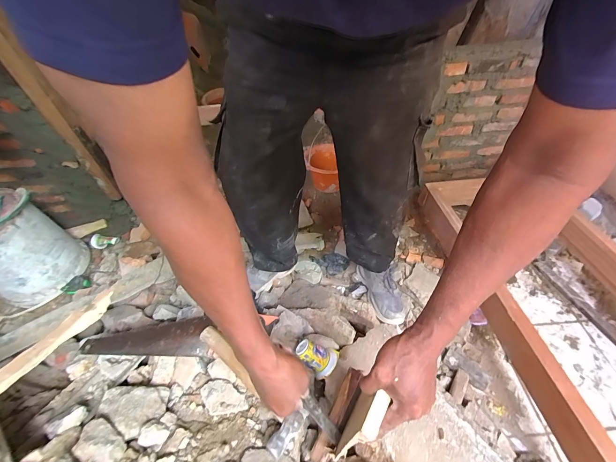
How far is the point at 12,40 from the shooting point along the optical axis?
85.6cm

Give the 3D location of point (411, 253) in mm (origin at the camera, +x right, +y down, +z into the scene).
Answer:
(426, 93, 1154)

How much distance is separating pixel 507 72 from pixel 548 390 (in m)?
1.037

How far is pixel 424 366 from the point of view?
0.342 m

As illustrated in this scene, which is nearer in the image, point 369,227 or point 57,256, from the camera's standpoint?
point 369,227

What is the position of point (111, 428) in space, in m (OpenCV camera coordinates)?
(-0.352, 0.356, 0.504)

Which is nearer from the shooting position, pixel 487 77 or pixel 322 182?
pixel 487 77

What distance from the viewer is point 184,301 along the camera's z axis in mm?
860

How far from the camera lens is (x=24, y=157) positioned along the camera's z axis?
3.455 feet

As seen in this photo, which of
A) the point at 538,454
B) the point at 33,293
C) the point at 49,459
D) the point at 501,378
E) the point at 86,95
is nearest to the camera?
the point at 86,95

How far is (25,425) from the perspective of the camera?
587 mm

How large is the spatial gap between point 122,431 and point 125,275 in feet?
1.792

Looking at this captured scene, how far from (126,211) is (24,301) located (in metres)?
0.491

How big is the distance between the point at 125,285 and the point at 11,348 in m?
0.301

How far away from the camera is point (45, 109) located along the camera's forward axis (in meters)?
0.925

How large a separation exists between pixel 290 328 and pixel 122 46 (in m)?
0.659

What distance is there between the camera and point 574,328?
94.0 cm

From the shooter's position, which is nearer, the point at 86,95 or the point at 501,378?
the point at 86,95

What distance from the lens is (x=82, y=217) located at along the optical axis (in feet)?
4.322

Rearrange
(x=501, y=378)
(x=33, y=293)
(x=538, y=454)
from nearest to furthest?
(x=538, y=454), (x=501, y=378), (x=33, y=293)

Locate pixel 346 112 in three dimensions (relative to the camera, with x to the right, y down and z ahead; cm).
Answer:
(7.5, -23.1, 54.6)

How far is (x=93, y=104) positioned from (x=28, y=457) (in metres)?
0.633

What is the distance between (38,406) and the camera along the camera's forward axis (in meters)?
0.632
